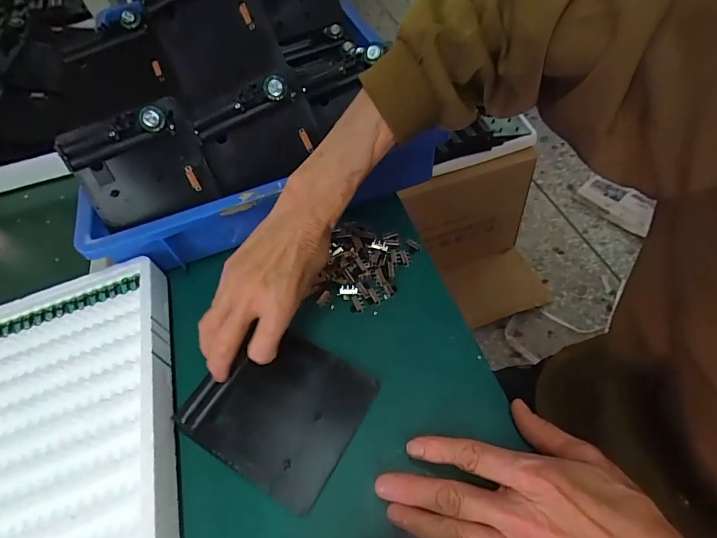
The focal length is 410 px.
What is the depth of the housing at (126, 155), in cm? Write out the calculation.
Edge pixels: (67, 168), (191, 125)
True span ~ 12.1 cm
Apparent span = sqrt((191 - 67)**2 + (168 - 125)**2) = 131 px
Distance = focal length * true span / apparent span = 410 * 12.1 / 131 = 37.9 cm
